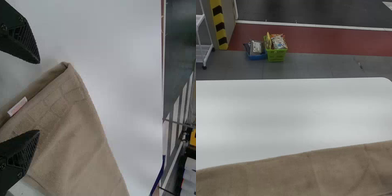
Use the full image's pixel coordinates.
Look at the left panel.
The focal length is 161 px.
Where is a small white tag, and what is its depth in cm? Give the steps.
Pixel: (17, 106)
Edges: (9, 114), (26, 98)
Size in the image = √((26 - 9)² + (114 - 98)²) = 23 px
Actual size ≈ 3.0 cm
Distance = focal length × actual size / size in the image = 161 × 3.0 / 23 = 21.0 cm
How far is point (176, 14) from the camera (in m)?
3.255
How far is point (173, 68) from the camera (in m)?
3.838
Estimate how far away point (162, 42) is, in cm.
295.1
